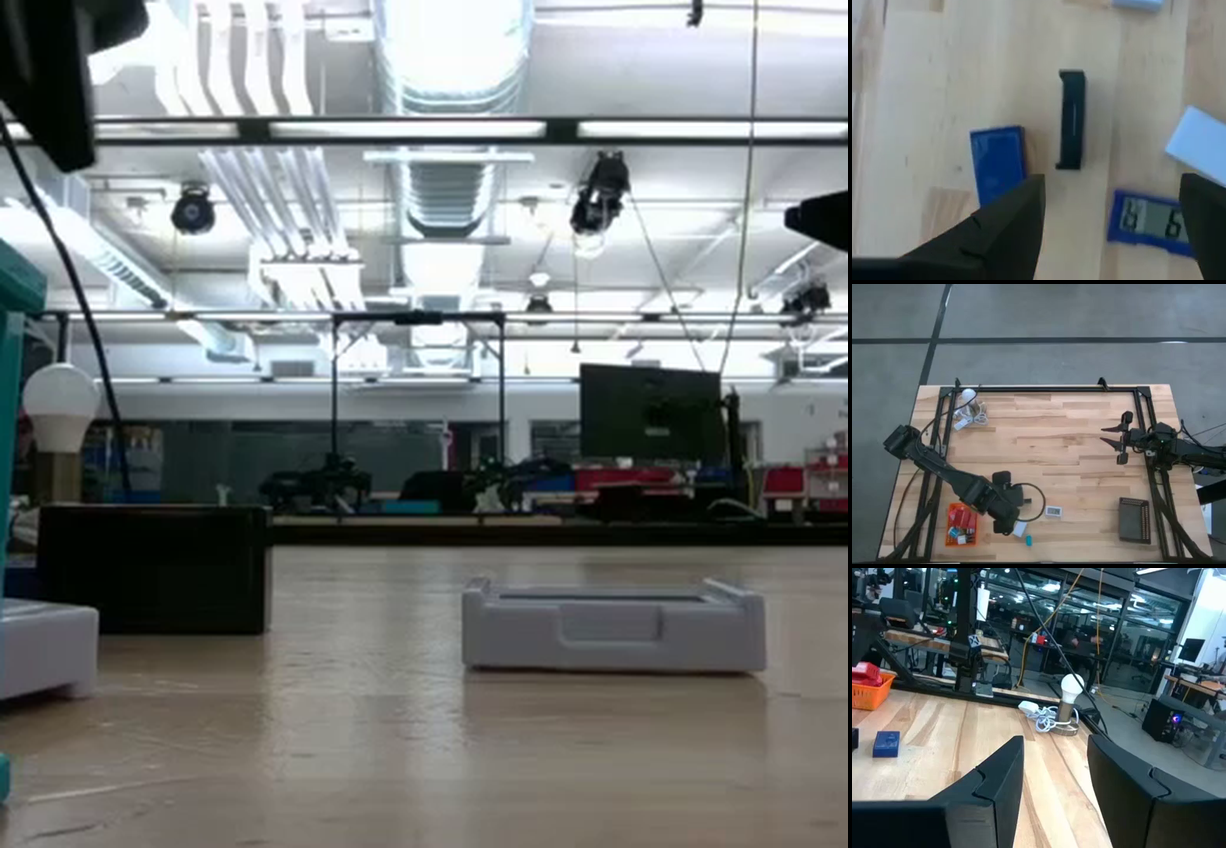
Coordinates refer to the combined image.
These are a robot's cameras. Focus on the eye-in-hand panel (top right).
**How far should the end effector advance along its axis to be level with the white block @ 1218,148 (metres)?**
0.100 m

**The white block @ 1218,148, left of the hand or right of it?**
right

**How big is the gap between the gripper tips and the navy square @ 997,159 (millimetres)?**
125 mm

